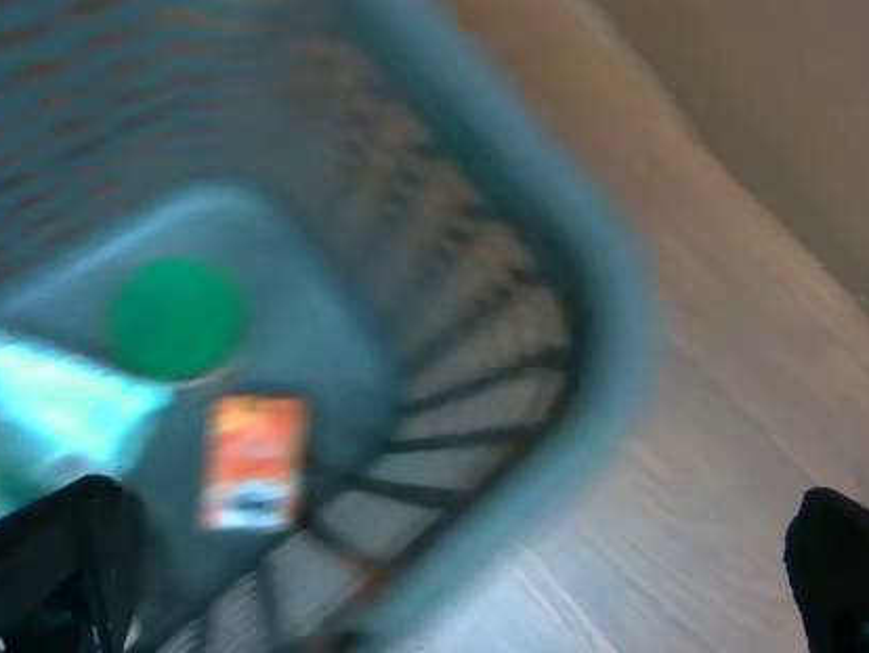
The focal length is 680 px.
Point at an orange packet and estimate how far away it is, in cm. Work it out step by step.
Position in the image: (252, 462)
Opposite edges: (248, 528), (258, 396)
Apparent size = √((258 − 248)² + (528 − 396)²) = 132 px
Real size ≈ 7.7 cm
Distance = focal length × real size ÷ apparent size = 680 × 7.7 ÷ 132 = 39.7 cm
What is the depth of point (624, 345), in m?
0.24
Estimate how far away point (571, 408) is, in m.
0.24
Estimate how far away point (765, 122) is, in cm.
60.0
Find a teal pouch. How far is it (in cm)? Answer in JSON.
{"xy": [40, 402], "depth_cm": 38.7}
